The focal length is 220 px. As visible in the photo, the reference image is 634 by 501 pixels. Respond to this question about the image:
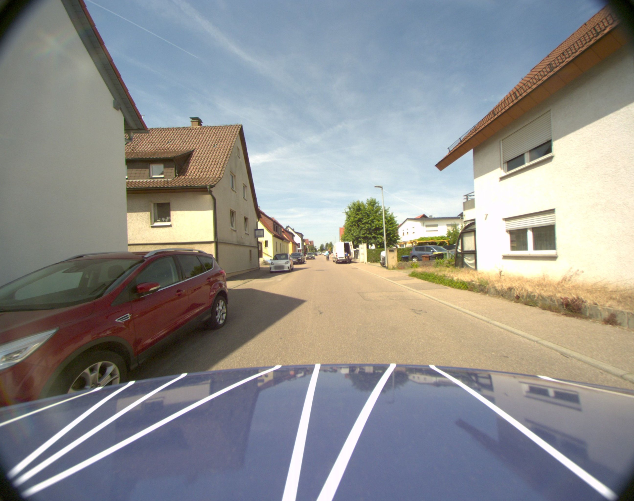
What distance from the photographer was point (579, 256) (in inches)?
213

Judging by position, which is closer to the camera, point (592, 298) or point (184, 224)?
point (592, 298)

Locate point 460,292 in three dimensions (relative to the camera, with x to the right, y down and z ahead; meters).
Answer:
(4.99, 1.38, 7.81)

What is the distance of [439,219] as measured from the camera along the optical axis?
42.2 m

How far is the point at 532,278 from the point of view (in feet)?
21.8

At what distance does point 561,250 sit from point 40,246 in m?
12.2

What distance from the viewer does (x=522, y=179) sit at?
22.5 ft

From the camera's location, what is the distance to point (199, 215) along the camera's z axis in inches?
474

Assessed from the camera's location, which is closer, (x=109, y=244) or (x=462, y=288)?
(x=109, y=244)

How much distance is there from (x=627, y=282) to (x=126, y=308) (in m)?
8.80

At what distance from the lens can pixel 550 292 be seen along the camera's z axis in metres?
5.35

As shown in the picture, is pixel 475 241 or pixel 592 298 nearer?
pixel 592 298

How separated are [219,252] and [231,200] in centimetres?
419

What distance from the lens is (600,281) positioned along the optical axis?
16.6 feet

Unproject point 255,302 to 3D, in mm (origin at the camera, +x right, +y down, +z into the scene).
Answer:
(-2181, 1720, 7808)

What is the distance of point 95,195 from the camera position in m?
5.82

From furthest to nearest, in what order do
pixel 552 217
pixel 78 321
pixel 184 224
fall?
1. pixel 184 224
2. pixel 552 217
3. pixel 78 321

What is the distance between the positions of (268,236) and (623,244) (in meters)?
26.8

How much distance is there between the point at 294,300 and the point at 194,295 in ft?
13.9

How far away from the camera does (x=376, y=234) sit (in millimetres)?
28592

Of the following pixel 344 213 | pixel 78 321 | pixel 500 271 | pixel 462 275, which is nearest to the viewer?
pixel 78 321

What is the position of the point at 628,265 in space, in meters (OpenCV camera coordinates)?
(6.35, 0.25, 4.56)

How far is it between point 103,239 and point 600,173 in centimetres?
1220
